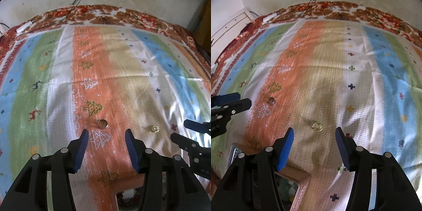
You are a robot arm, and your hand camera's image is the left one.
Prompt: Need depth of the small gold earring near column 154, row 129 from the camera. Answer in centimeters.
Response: It's roughly 20.7 centimeters from the lens.

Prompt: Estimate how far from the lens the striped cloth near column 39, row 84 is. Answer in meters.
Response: About 0.221 meters.

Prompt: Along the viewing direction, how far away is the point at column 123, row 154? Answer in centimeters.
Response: Maybe 17.5 centimeters.

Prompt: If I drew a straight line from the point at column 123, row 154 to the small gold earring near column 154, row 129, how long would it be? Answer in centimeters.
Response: roughly 9.5 centimeters

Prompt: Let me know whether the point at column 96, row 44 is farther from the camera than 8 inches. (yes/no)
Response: yes

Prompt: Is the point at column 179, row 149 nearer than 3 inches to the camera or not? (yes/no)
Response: no

